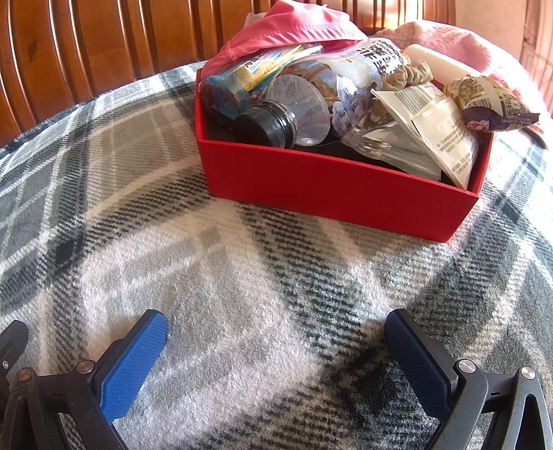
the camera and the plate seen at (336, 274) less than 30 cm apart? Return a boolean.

I can't tell, because I don't see any plate.

